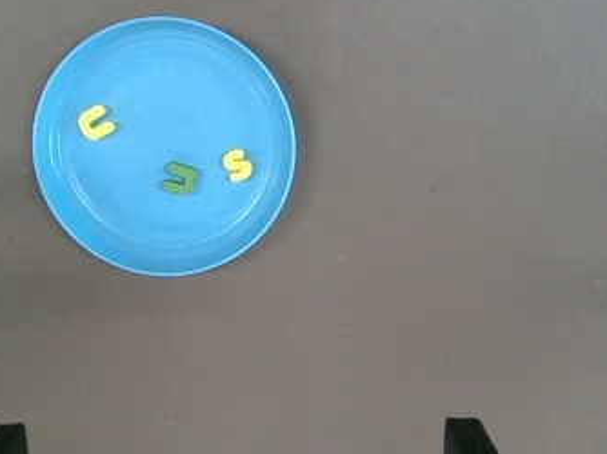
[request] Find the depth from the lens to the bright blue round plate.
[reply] Approximately 0.548 m
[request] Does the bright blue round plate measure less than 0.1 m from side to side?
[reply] Nope
